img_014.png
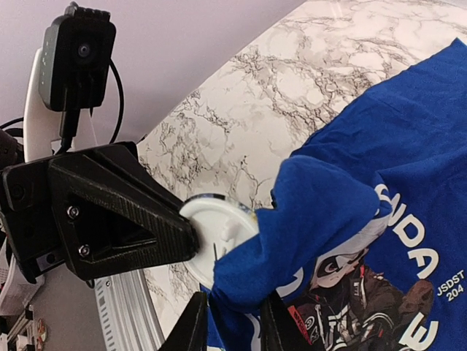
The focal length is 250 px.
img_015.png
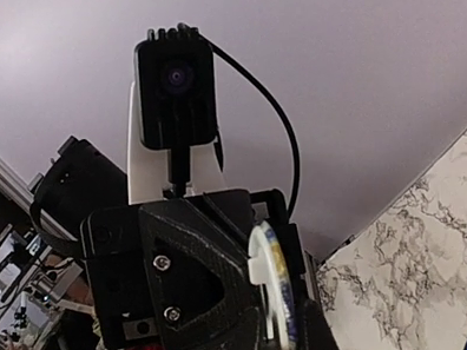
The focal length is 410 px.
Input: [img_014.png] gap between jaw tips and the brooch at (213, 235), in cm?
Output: 3.1 centimeters
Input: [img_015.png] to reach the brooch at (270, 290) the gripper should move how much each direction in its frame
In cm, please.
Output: 0.1 centimeters left, 1.6 centimeters up, 0.2 centimeters back
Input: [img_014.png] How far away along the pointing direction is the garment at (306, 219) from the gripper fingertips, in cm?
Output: 0.8 centimeters
